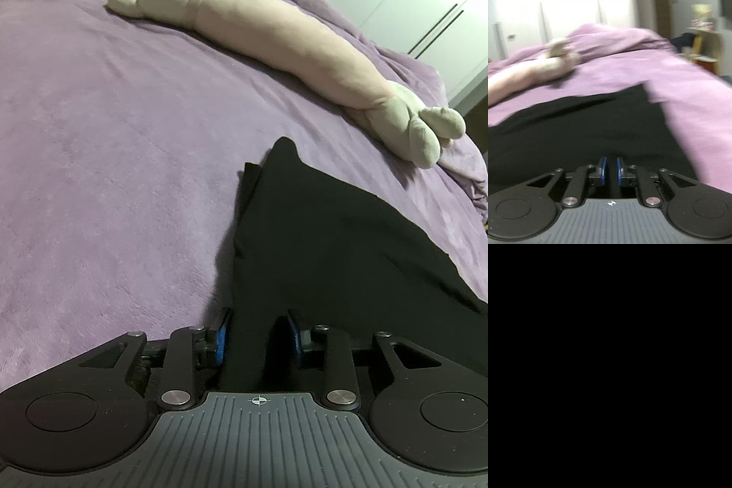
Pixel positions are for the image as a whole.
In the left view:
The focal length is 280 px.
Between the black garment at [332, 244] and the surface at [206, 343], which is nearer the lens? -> Of the black garment at [332, 244] and the surface at [206, 343], the one nearer the lens is the surface at [206, 343].
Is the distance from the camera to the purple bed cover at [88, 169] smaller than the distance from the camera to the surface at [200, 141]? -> Yes
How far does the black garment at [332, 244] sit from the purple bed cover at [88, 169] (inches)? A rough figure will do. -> The straight-line distance between the purple bed cover at [88, 169] and the black garment at [332, 244] is 7 in.
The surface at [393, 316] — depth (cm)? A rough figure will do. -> From where the picture was taken, the surface at [393, 316] is about 20 cm away.
